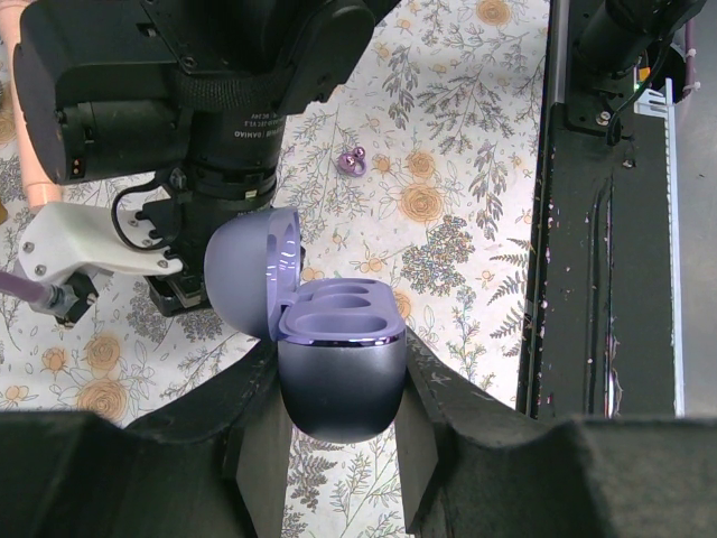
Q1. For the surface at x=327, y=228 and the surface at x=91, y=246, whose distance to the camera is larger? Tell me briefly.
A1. The surface at x=327, y=228, I'd say.

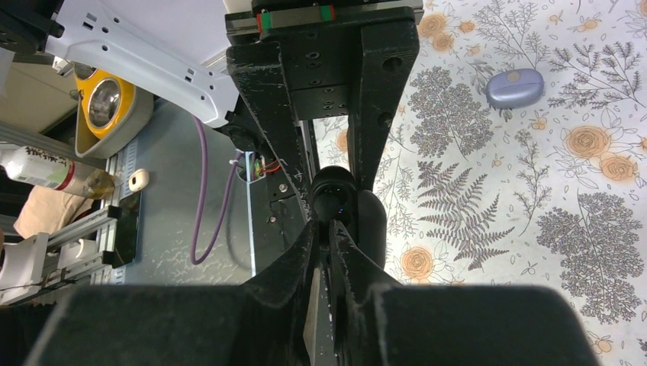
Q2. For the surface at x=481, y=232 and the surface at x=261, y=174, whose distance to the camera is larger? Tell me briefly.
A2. The surface at x=261, y=174, I'd say.

